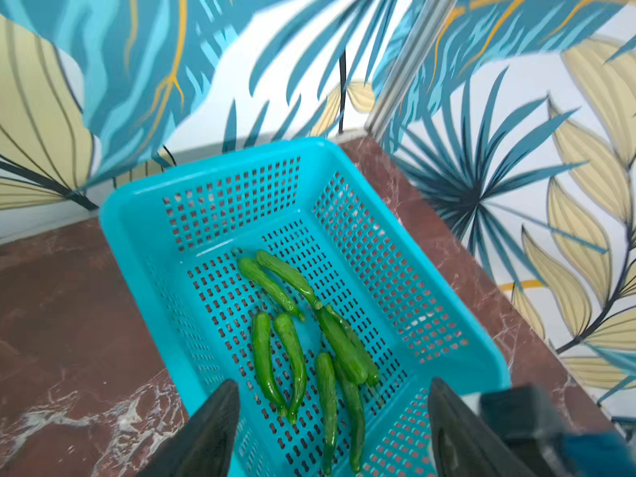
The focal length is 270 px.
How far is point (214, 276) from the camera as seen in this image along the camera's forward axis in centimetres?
33.3

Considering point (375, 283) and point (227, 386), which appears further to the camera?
point (375, 283)

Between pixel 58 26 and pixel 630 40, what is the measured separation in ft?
1.933

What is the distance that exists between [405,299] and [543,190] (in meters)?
0.317

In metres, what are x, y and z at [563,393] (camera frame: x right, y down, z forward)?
(0.399, 0.235, 0.412)

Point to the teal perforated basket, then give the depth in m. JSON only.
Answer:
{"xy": [215, 165], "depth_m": 0.282}

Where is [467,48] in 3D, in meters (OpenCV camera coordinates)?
(0.252, -0.300, 0.436)

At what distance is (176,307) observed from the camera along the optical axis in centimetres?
25.2

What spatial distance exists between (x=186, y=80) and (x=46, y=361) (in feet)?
0.952

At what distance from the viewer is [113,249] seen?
0.707 ft

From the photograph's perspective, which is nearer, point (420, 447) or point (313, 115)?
point (420, 447)

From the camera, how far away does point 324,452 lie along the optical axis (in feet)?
0.877

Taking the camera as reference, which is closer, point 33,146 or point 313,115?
point 33,146

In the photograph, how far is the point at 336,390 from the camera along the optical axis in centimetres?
30.7

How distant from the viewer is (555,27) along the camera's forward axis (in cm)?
34.7

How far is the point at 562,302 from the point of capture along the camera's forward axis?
0.467 m

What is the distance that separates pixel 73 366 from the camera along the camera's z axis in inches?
10.15

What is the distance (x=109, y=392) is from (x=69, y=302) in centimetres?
9.5
